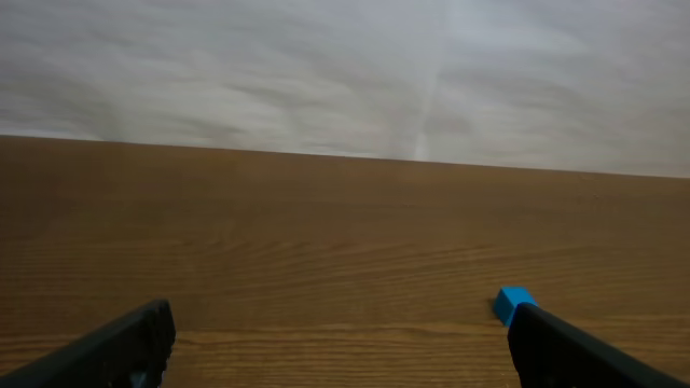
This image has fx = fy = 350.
Is the separation between pixel x=631, y=65 and the camera under 30 centimetres? -> no
Is the separation between pixel x=530, y=169 and the camera under 50 centimetres? -> no
Is the separation between pixel x=196, y=30 and the camera under 20 centimetres? -> no
Is the separation between pixel x=419, y=299 and the camera under 30 centimetres? -> no
Is the separation between pixel x=109, y=182 and the camera under 100 centimetres? -> yes
Is the separation between pixel x=258, y=51 and the camera under 36 centimetres? -> no
Quick one: depth of pixel x=250, y=313? Use cm. Tell me briefly. -> It's 31.9 centimetres away.
